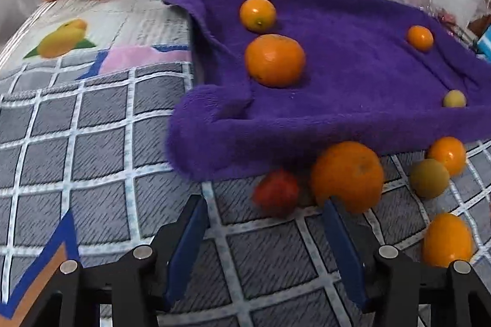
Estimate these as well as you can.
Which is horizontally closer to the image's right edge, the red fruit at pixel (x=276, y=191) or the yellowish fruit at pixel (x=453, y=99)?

The yellowish fruit

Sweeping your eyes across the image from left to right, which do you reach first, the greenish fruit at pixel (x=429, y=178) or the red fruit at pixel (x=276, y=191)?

The red fruit

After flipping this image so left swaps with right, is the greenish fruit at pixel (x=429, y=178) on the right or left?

Left

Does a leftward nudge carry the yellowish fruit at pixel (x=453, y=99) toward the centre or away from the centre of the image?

Toward the centre

